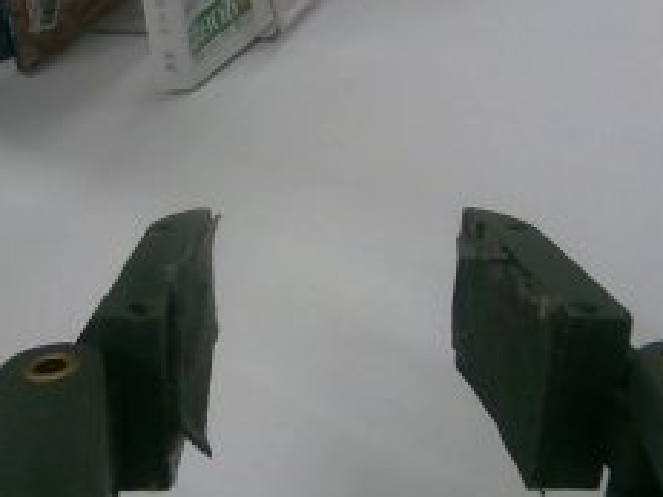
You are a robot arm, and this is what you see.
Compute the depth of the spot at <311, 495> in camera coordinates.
About 5.7 in from the camera.
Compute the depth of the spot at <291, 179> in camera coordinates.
About 8.8 in from the camera.
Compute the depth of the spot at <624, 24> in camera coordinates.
About 10.0 in from the camera.
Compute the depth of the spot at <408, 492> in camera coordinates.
About 5.6 in from the camera.
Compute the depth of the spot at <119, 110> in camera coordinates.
About 11.2 in from the camera.
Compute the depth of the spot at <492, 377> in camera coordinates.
About 3.6 in from the camera.
